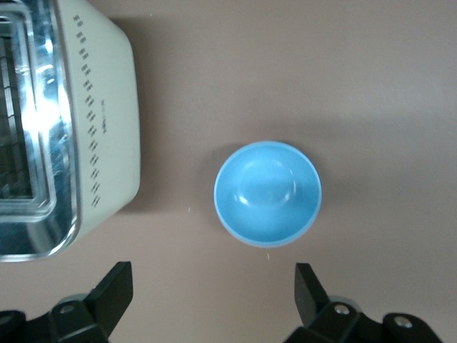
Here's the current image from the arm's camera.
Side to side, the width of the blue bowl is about 13.7cm.
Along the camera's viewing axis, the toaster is 21.9cm out.
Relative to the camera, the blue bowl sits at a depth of 38.3cm.
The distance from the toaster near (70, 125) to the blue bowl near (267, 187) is 24.9cm.
